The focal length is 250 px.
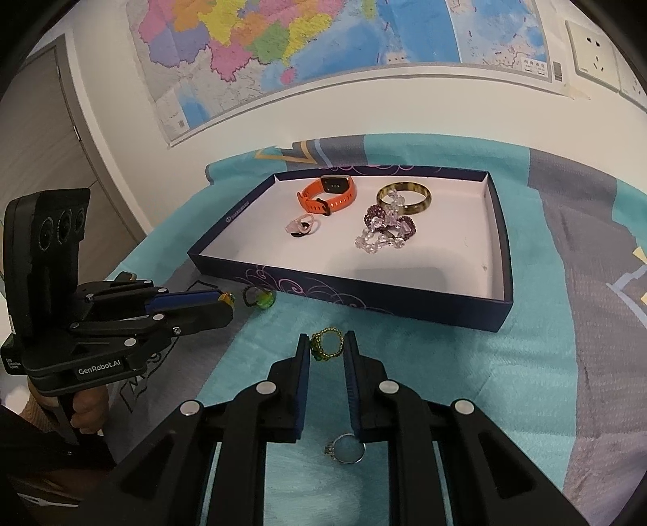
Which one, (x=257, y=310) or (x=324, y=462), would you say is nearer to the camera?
(x=324, y=462)

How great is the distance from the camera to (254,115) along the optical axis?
1.349ft

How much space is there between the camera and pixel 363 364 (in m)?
0.095

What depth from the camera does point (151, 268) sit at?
324 mm

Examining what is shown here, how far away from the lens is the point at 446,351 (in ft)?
0.448

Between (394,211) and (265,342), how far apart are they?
0.162m

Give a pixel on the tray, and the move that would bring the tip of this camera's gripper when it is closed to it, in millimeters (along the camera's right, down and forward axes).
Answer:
[364,295], offset (25, -26, 33)

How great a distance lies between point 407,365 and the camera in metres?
0.139

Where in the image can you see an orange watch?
(330, 194)

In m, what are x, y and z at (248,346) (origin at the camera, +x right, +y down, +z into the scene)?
(-0.059, 0.051, 0.180)

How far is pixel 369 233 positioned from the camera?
22.6 cm

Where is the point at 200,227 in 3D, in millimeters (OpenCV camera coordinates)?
(-206, -87, 368)

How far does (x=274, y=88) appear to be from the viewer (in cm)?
34.7

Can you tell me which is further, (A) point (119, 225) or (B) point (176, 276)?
(A) point (119, 225)

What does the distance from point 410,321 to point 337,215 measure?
15.4 cm

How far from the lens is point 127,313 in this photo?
144mm

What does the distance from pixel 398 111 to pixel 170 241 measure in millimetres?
428

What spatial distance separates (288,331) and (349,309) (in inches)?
1.89

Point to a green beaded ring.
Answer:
(326, 344)

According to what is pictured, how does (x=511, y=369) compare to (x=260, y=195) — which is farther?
(x=260, y=195)
